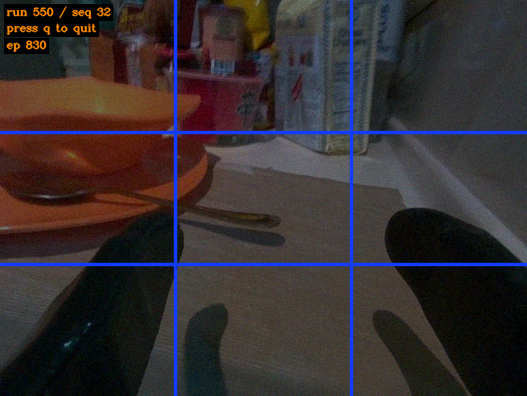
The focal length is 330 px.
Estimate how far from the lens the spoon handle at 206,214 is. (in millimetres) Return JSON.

{"answer_mm": 203}

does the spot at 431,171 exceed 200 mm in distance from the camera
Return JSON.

{"answer": true}

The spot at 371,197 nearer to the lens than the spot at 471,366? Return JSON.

{"answer": false}

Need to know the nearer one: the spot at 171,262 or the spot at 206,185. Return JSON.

{"answer": "spot at 171,262"}

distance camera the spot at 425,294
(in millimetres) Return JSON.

{"answer_mm": 87}

